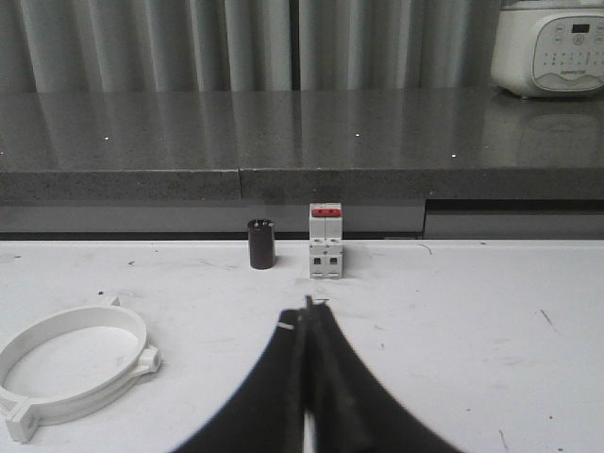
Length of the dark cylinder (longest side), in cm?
5.7
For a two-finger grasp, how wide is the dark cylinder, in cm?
3.0
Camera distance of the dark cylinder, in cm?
51.7
